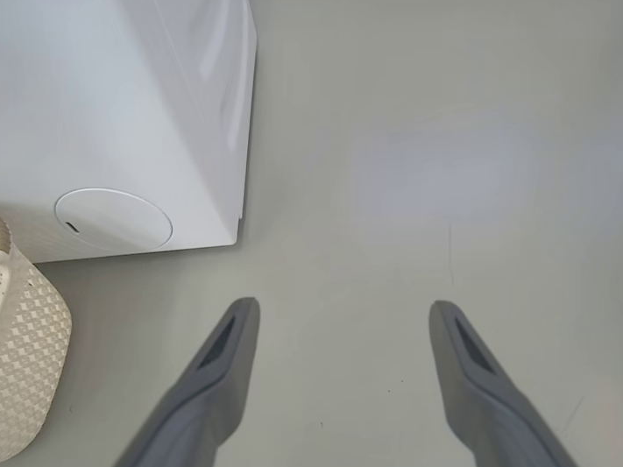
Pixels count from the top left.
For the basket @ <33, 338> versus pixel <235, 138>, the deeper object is pixel <235, 138>.
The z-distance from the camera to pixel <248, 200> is 20.0in.
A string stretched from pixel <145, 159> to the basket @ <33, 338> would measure 7.3in.
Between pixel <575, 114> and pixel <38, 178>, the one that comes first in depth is pixel <38, 178>.
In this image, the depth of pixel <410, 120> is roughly 21.6in.
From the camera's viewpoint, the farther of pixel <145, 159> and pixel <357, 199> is pixel <357, 199>.
